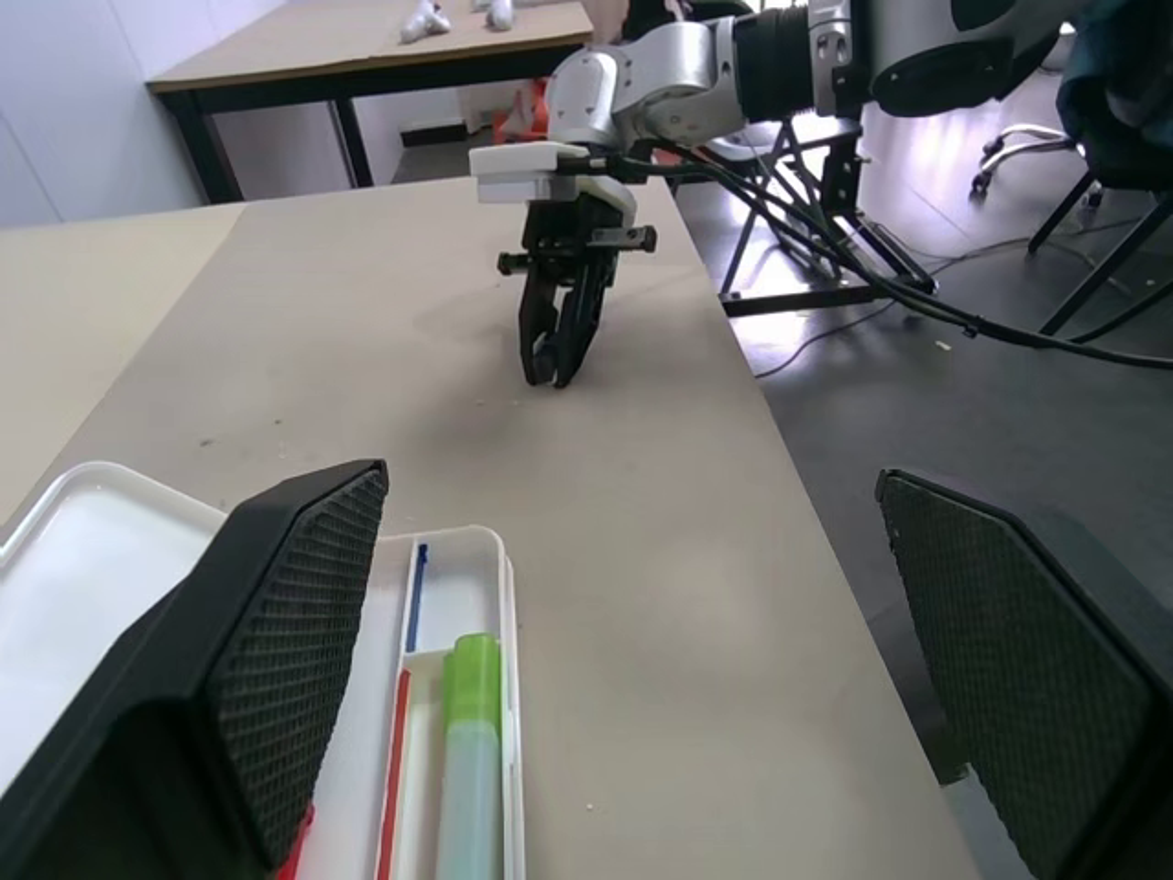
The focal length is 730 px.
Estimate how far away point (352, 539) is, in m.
0.09
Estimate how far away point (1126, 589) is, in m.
0.07
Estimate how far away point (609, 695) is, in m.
0.25
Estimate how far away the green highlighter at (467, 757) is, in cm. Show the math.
Actual span ≈ 1.6 cm
Endpoints: (446, 757), (499, 757)
Span in pixels = 499 - 446 = 53 px
Depth = focal length * actual span / span in pixels = 730 * 1.6 / 53 = 22.0 cm
